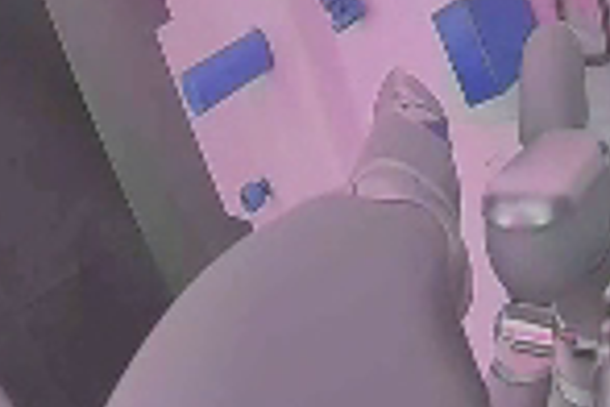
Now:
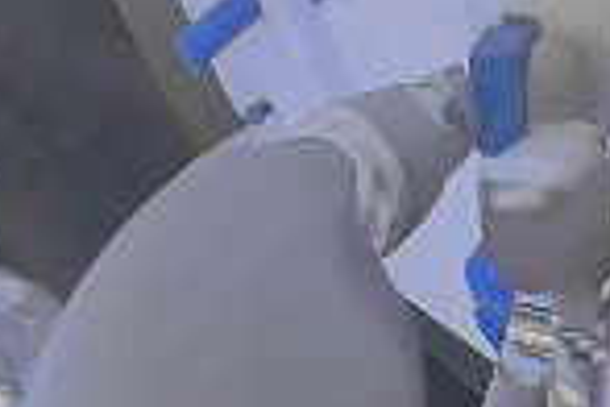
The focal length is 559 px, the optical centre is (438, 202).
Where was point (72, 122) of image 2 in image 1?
[42, 270]
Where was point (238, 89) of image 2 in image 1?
[230, 172]
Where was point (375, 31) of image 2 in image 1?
[399, 56]
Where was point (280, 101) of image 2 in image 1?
[280, 172]
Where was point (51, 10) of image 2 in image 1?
[29, 151]
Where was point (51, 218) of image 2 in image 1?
[6, 362]
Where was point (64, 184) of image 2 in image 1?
[30, 334]
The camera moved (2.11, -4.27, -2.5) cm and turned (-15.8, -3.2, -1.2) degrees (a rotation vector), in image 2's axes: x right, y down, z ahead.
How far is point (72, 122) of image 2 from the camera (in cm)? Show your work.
Same point in image 1: (42, 270)
Lens distortion: too large to triangulate
Depth by eye ≈ 99.3 cm
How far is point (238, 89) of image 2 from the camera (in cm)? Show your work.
Same point in image 1: (230, 172)
Lens distortion: too large to triangulate
Depth by eye ≈ 33.2 cm
